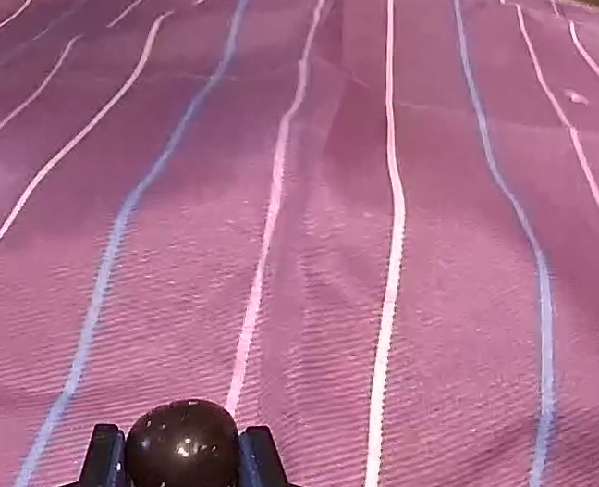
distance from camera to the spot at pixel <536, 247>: 16.4 cm.
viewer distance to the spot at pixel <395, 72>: 26.7 cm.
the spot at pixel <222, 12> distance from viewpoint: 29.4 cm.
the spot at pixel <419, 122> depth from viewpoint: 23.5 cm.
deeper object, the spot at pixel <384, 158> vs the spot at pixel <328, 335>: The spot at pixel <384, 158>.
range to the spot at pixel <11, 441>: 12.4 cm.
